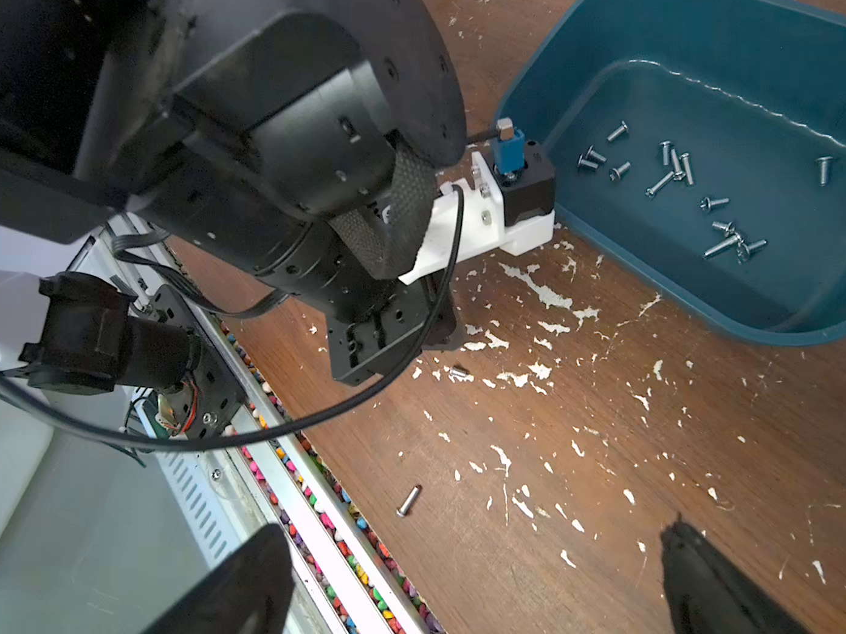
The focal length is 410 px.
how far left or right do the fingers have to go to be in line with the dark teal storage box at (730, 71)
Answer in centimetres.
Estimate: 17.7 centimetres right.
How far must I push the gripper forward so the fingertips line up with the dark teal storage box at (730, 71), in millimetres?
Around 264 millimetres to go.
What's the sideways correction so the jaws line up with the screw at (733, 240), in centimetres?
I'd say 17.1 centimetres right.
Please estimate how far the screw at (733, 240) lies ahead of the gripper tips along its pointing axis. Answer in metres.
0.202 metres ahead.
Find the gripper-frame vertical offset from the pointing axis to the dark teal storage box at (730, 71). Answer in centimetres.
Move the gripper 10.4 centimetres up.
